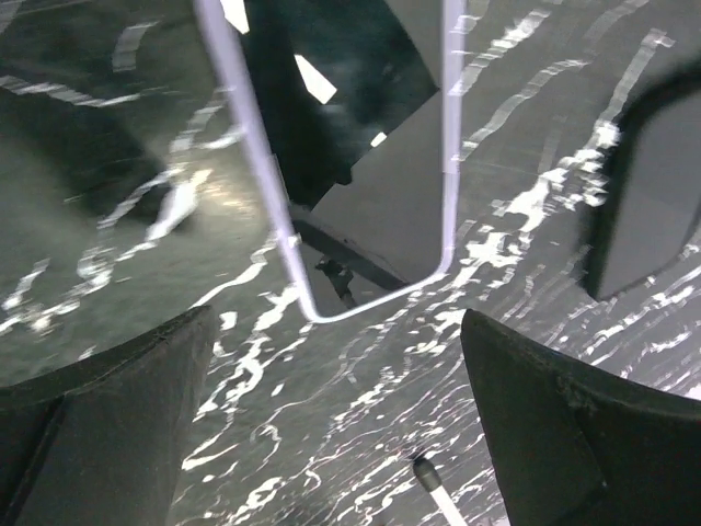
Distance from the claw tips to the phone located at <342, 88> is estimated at 8.0 centimetres.
